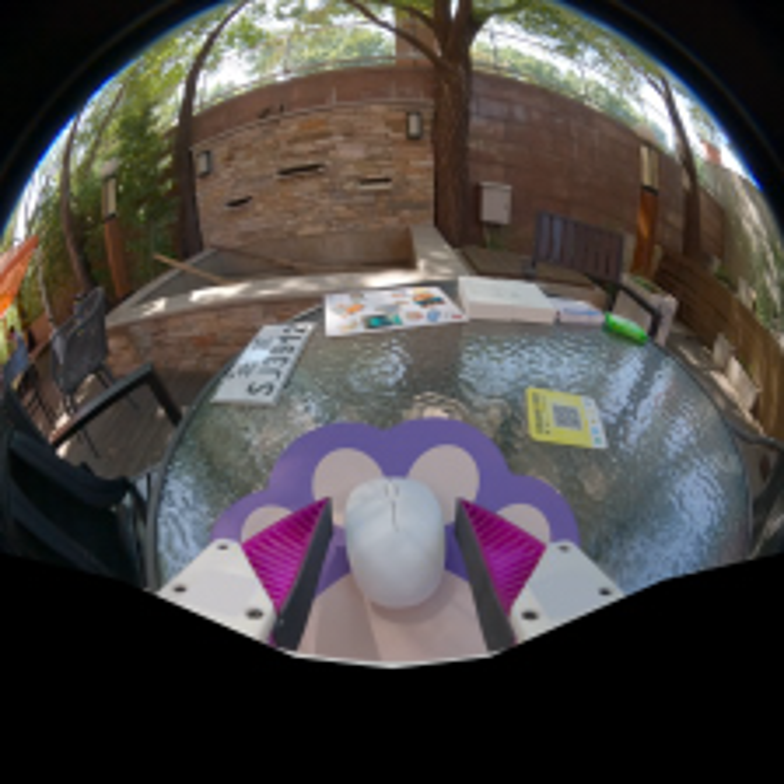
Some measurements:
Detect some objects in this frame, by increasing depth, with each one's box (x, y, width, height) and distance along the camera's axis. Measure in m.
- white computer mouse: [343, 480, 101, 129], 0.149 m
- yellow QR code card: [525, 388, 81, 60], 0.283 m
- green marker: [606, 312, 42, 31], 0.432 m
- white box: [458, 276, 98, 50], 0.444 m
- colorful sticker sheet: [326, 287, 140, 49], 0.470 m
- black patio chair: [522, 214, 140, 126], 1.085 m
- gray electrical box: [480, 182, 31, 42], 2.553 m

